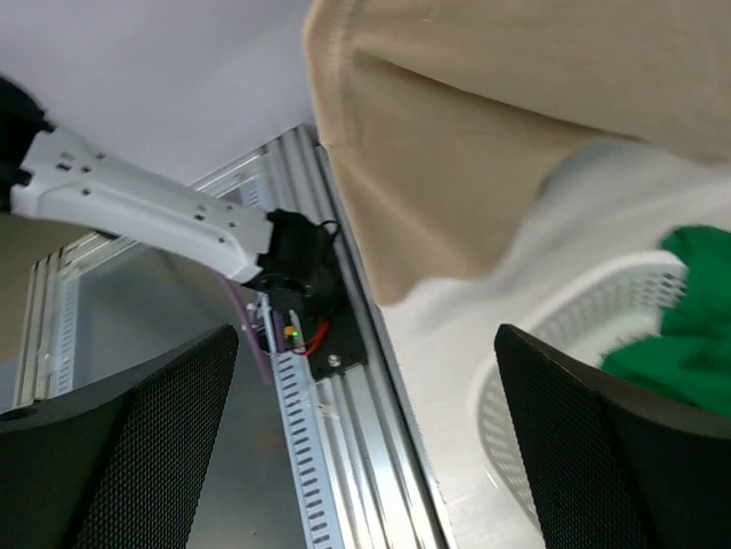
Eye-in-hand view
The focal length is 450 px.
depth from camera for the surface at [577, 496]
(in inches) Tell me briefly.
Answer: The surface at [577, 496] has a depth from the camera of 3.6 in.
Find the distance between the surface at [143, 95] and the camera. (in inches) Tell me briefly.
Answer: The camera is separated from the surface at [143, 95] by 23.5 in.
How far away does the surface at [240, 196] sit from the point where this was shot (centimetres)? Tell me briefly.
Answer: From the lens, the surface at [240, 196] is about 69.6 cm away.
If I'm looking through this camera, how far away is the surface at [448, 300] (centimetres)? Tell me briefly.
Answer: In camera coordinates, the surface at [448, 300] has a depth of 49.9 cm.
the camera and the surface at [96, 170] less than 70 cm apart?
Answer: Yes
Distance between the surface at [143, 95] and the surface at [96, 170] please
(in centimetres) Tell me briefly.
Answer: The surface at [143, 95] and the surface at [96, 170] are 30.9 cm apart.
